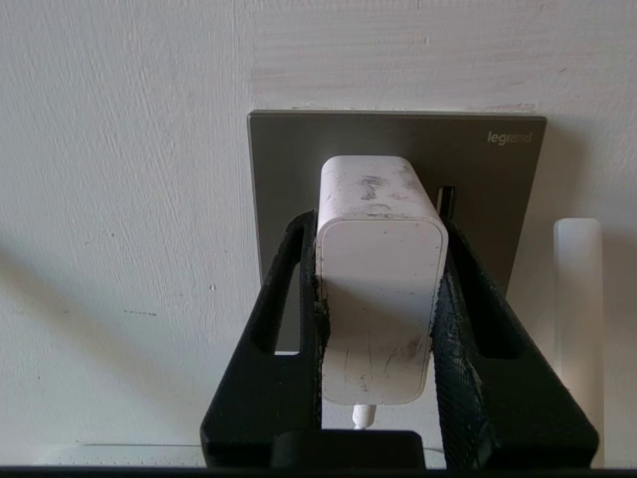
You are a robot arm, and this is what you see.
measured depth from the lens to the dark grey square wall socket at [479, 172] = 12.9cm.
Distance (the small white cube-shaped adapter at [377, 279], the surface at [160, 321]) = 10.6cm.
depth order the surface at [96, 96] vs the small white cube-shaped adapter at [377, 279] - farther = The surface at [96, 96].
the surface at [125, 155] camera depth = 14.2cm.
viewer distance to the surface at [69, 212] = 15.4cm.
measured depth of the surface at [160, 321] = 17.3cm.
